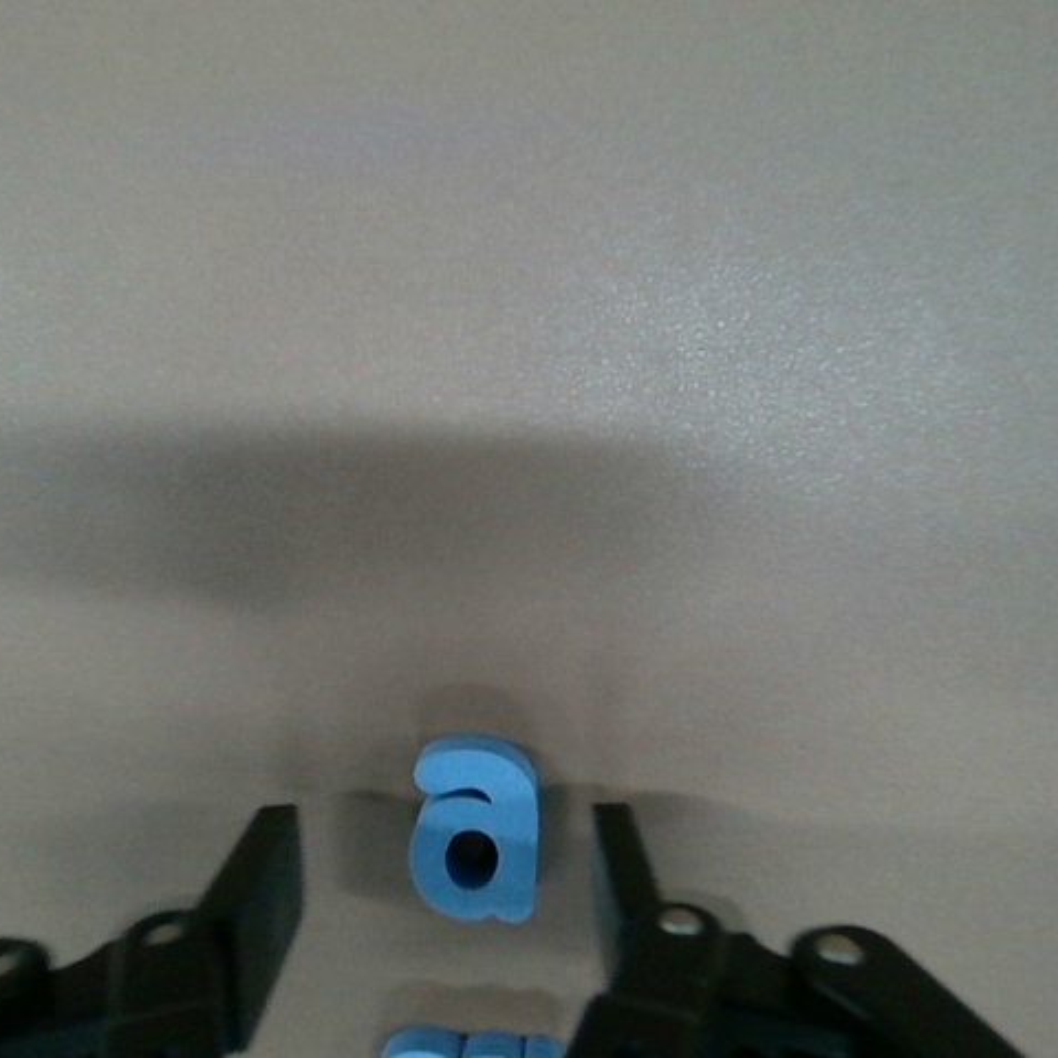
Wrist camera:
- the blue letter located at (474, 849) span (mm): 33
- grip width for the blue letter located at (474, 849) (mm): 21
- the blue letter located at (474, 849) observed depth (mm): 160
